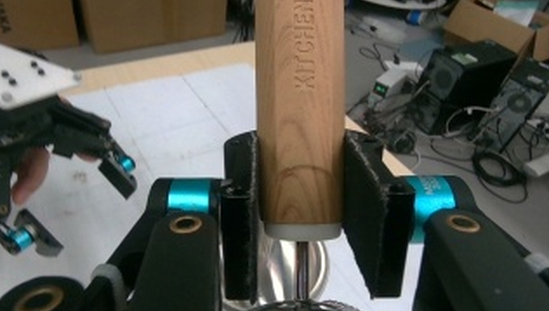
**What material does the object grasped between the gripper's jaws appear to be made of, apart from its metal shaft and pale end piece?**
Wood

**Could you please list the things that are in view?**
In view are two robotic grippers, a kitchen utensil, a shiny metal container, a white work surface, part of a person's hand, cardboard boxes, cables and electronic equipment.

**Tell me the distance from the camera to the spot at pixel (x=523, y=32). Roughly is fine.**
2.3 meters

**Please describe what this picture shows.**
A black robotic gripper with teal parts holds an upright kitchen utensil over a shiny metal container on a white surface, with another robotic gripper to the left and electronic equipment and cables in the background.

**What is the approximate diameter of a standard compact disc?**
About 12 centimetres

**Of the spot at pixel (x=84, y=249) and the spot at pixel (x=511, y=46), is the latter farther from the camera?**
yes

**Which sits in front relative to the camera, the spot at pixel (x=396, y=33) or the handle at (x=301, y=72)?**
the handle at (x=301, y=72)

